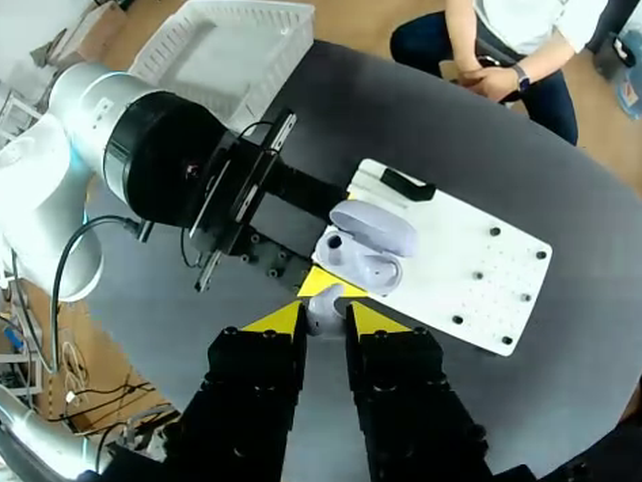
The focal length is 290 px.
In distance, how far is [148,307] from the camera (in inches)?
16.35

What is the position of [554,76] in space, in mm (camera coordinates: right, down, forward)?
(714, -473, 547)

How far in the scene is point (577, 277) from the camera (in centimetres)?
29.1

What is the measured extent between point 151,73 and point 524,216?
736mm

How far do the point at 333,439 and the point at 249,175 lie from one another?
0.366m

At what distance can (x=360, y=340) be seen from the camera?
0.296 ft

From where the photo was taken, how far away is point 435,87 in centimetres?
37.0

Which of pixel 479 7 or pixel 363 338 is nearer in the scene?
pixel 363 338

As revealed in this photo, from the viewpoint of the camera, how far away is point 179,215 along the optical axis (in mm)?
154

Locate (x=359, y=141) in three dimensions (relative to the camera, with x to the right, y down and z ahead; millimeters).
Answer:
(53, -137, 381)

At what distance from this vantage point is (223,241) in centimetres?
17.4

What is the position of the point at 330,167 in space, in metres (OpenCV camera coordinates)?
(0.013, -0.100, 0.384)

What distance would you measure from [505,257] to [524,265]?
3.2 centimetres

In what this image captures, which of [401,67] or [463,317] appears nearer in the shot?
[463,317]

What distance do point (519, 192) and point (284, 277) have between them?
0.344 meters

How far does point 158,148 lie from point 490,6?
92.3cm

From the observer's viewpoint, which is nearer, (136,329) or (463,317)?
(463,317)

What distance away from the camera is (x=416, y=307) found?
1.093 ft

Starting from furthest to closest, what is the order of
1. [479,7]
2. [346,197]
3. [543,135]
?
1. [479,7]
2. [543,135]
3. [346,197]

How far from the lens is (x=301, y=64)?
41.9 centimetres

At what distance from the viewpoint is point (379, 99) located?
0.384m

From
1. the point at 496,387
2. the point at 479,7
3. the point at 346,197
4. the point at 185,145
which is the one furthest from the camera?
the point at 479,7

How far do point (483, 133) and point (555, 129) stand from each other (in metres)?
0.513
